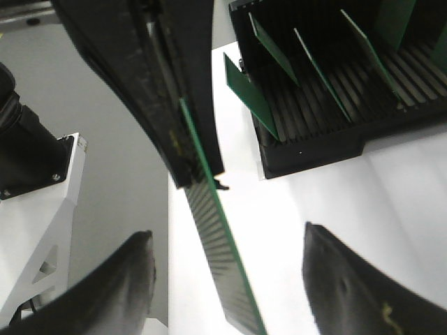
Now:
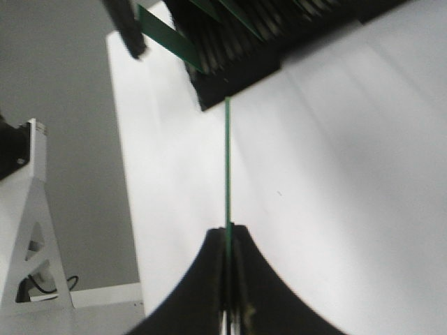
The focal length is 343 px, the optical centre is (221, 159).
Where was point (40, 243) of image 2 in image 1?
[52, 267]
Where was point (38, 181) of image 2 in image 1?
[69, 203]
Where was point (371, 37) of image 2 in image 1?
out of view
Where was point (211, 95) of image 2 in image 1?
[279, 164]
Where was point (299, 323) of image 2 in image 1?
on the gripper
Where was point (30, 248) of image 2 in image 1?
[41, 270]
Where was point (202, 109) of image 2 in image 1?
[266, 176]
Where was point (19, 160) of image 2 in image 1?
[54, 176]
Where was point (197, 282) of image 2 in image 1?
on the gripper
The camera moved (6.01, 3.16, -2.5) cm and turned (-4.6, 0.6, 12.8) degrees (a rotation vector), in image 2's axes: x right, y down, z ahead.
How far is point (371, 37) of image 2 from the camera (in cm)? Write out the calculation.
Same point in image 1: out of view, so can't triangulate
Estimated depth ≈ 32.1 cm
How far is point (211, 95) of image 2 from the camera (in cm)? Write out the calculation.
Same point in image 1: (279, 164)
Lens distortion: small
Without the rotation = (279, 164) rotated by (4.6, -0.6, -12.8) degrees = (272, 124)
Parallax in x = 272 - 211 = 61 px
Pixels from centre = 272 - 221 = 51 px
Depth = (focal length * move right - pixels from centre * move ahead) / parallax = (343 * 6.01 - 51 * (-2.5)) / 61 = (2061.43 - (-127.5)) / 61 = 2188.93 / 61 = 35.9 cm
